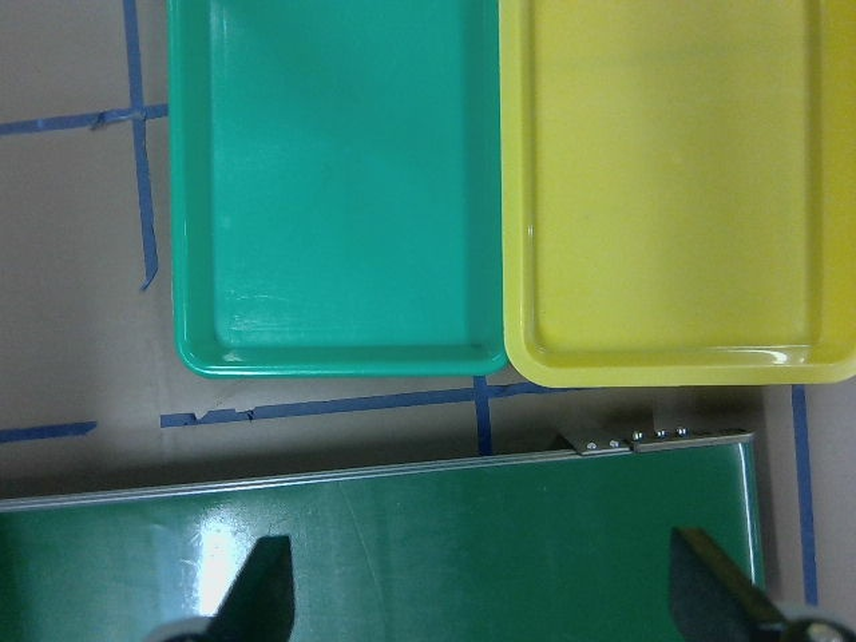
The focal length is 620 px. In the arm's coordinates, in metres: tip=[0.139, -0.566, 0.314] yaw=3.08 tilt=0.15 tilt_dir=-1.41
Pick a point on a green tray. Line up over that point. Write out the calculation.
Green tray: pixel (335, 123)
Spot straight below the gripper: (463, 412)
Gap right in the image: about -0.091 m
Gap up in the image: about 0.221 m
Image right, in the arm's axes = (cos(yaw), sin(yaw)) = (cos(3.08), sin(3.08)) = (-0.998, 0.062)
Image up, in the arm's axes = (-sin(yaw), cos(yaw)) = (-0.062, -0.998)
Move = gap right * image right + gap up * image up = -0.091 * (-0.998, 0.062) + 0.221 * (-0.062, -0.998) = (0.077, -0.226) m
Target = tip + move = (0.139, -0.566) + (0.077, -0.226) = (0.216, -0.792) m
Distance to move = sqrt(0.077^2 + (-0.226)^2) = 0.239 m
Lined up already (within 0.02 m)? 0.239 >= 0.02, so no
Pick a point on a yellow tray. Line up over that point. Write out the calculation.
Yellow tray: pixel (678, 134)
Spot straight below the gripper: (463, 412)
Gap right in the image: about 0.165 m
Gap up in the image: about 0.204 m
Image right, in the arm's axes = (cos(yaw), sin(yaw)) = (cos(3.08), sin(3.08)) = (-0.998, 0.062)
Image up, in the arm's axes = (-sin(yaw), cos(yaw)) = (-0.062, -0.998)
Move = gap right * image right + gap up * image up = 0.165 * (-0.998, 0.062) + 0.204 * (-0.062, -0.998) = (-0.177, -0.193) m
Target = tip + move = (0.139, -0.566) + (-0.177, -0.193) = (-0.038, -0.759) m
Distance to move = sqrt((-0.177)^2 + (-0.193)^2) = 0.262 m
Lined up already (within 0.02 m)? 0.262 >= 0.02, so no
